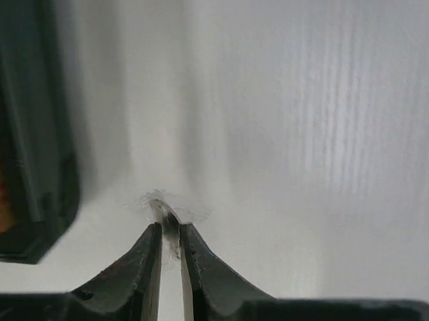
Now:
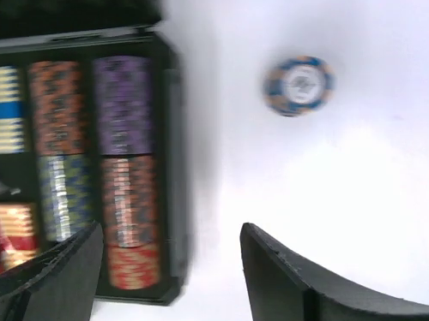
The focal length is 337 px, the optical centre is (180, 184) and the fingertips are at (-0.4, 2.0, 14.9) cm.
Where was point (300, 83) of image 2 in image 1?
out of view
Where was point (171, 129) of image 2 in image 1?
out of view
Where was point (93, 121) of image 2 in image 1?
out of view
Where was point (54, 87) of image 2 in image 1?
out of view
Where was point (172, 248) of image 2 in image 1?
[24, 176]
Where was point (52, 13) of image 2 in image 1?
out of view
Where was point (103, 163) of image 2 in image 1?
out of view
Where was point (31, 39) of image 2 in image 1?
out of view
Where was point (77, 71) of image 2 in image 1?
out of view
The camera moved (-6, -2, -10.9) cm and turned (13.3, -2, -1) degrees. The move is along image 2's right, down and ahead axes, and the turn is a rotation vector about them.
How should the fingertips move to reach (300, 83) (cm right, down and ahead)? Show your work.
In image 1: out of view, so can't triangulate
Depth by eye ~ 24.2 cm
Right of the camera = (x - centre x) * depth / focal length = (300 - 180) * 24.2 / 337 = 8.6 cm
Down from the camera = (y - centre y) * depth / focal length = (83 - 184) * 24.2 / 337 = -7.3 cm
From the fingertips = (right, down, depth) - fingertips = (8.6, -7.3, 24.2) - (-0.4, 2.0, 14.9) = (9.0, -9.3, 9.3) cm
Is that point where the fingertips would close? no
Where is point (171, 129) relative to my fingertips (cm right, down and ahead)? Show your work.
In image 1: out of view, so can't triangulate
Depth by eye ~ 24.3 cm
Right of the camera = (x - centre x) * depth / focal length = (171 - 180) * 24.3 / 337 = -0.6 cm
Down from the camera = (y - centre y) * depth / focal length = (129 - 184) * 24.3 / 337 = -4.0 cm
From the fingertips = (right, down, depth) - fingertips = (-0.6, -4.0, 24.3) - (-0.4, 2.0, 14.9) = (-0.2, -6.0, 9.4) cm
Is that point where the fingertips would close? no
